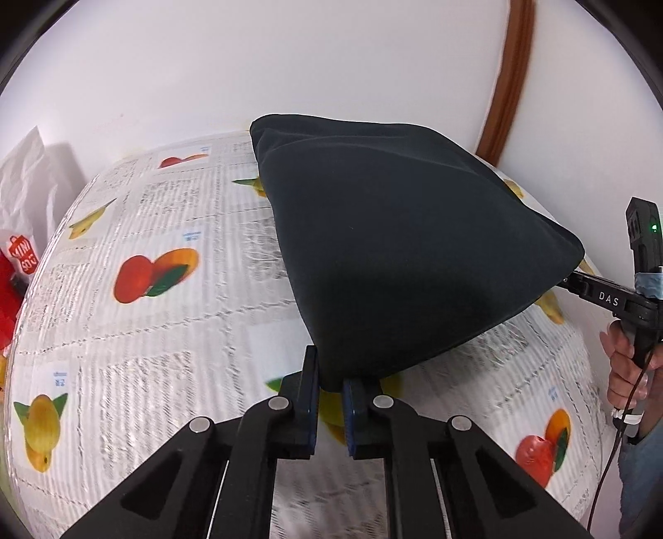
The fruit-and-newsprint tablecloth at (166, 315) has a depth from the camera of 5.9 in.
Looking at point (161, 280) and the dark folded garment at (398, 257), what sits nearer the lens is the dark folded garment at (398, 257).
Point (332, 436) is at a depth of 4.5 in.
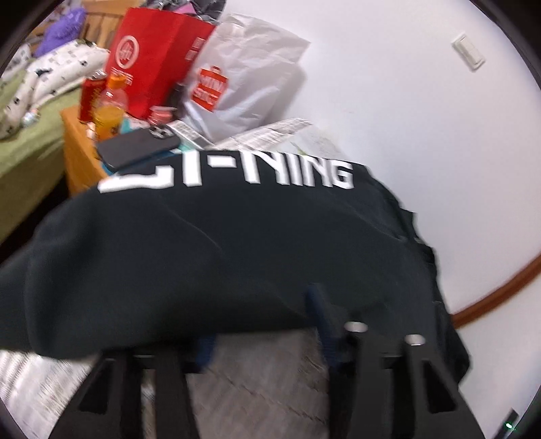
The white shopping bag at (236, 80) has a depth from the camera of 13.5 in.
Looking at point (349, 95) and the orange drink bottle at (110, 108), what sits nearer the lens is the orange drink bottle at (110, 108).
The dark phone at (138, 148) is at a depth of 9.7 in.
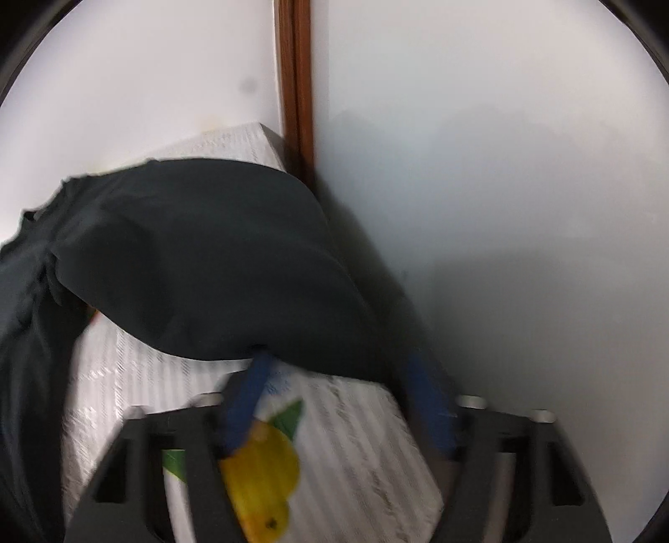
The wall at (502, 209) has a depth from the camera of 4.9 in.
Looking at point (233, 73) and point (259, 323), what sits nearer the lens is point (259, 323).
Point (215, 480) is at a depth of 1.7 in.
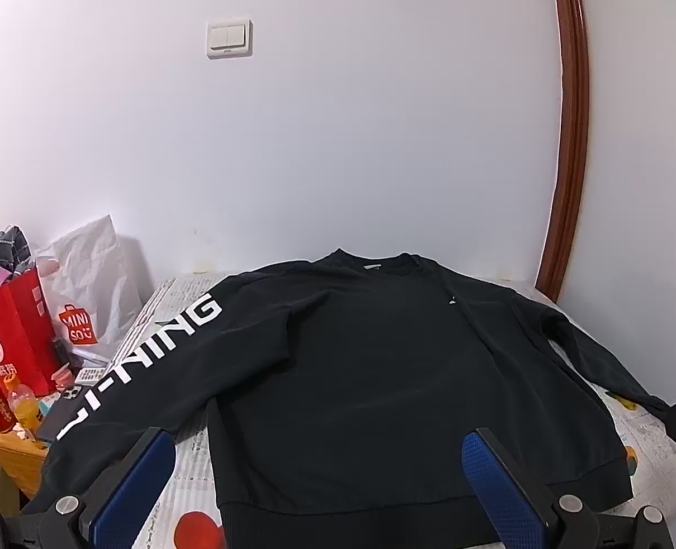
The white bag at (93, 285) has a depth from the camera of 22.4 in.
Looking at point (27, 291) and point (136, 385), what sits nearer the lens is point (136, 385).
The black long-sleeved sweatshirt at (370, 391) is at a depth of 15.9 in.
